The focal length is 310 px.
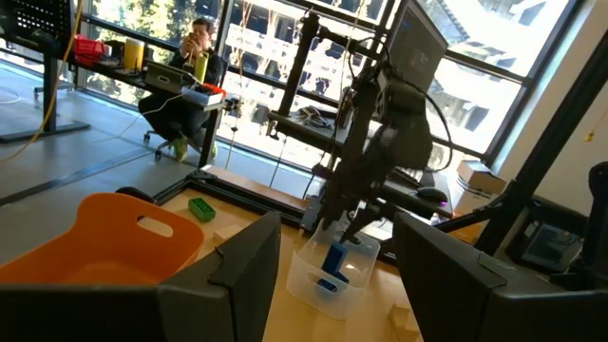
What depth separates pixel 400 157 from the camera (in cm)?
45.4

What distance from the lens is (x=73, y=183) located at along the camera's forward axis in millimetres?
2234

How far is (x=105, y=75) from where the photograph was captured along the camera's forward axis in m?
2.095

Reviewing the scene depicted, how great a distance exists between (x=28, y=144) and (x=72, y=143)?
1.079 feet

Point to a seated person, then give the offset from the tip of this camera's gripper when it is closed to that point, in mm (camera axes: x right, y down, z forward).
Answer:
[192,56], offset (-934, -968, 2357)

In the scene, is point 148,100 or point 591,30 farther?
point 591,30

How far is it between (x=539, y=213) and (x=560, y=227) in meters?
0.253

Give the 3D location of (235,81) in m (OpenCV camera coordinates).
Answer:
(-0.807, -1.045, 3.452)

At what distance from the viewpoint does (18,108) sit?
292.5 centimetres

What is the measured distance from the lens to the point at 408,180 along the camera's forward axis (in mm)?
1304

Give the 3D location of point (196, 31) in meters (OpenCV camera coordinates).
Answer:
(-0.930, -1.196, 2.566)

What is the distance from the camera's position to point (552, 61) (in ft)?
10.116

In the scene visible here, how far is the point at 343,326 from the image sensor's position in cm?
55.5

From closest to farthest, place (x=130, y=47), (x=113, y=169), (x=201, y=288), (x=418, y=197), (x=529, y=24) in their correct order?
(x=201, y=288) < (x=418, y=197) < (x=130, y=47) < (x=113, y=169) < (x=529, y=24)

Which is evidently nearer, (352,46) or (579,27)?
(352,46)

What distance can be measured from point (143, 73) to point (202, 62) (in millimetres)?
452

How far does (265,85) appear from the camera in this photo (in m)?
3.413

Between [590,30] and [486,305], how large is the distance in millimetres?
4046
